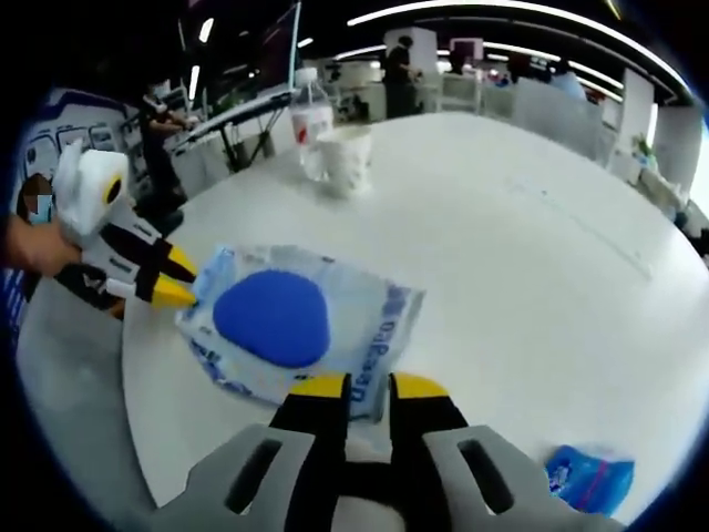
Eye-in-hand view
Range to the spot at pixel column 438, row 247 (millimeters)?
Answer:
212 mm.
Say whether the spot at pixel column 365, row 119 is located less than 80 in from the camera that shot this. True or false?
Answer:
false
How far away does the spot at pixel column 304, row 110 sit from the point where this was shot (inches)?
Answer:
That's 10.2 in.
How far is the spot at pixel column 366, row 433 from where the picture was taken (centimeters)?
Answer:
11.3 cm, roughly.
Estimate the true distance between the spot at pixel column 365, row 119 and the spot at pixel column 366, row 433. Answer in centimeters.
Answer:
About 479.4 cm apart.
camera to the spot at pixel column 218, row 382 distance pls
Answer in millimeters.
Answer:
The depth is 137 mm.
